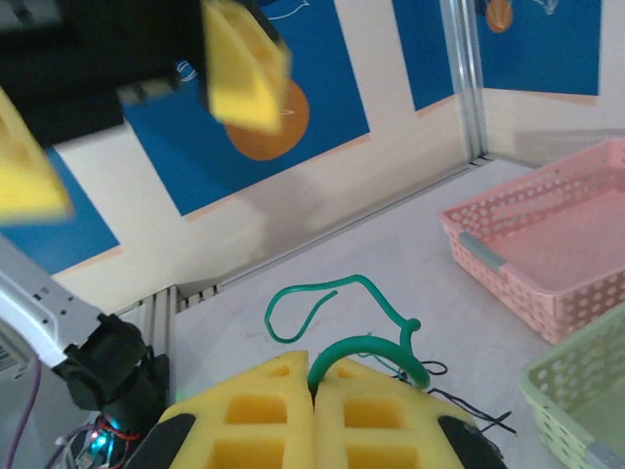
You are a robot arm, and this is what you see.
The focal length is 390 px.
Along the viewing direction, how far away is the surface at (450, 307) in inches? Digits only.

19.1

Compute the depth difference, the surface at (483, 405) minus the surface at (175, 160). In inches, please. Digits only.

-12.5

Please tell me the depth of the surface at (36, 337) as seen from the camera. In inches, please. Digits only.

15.8

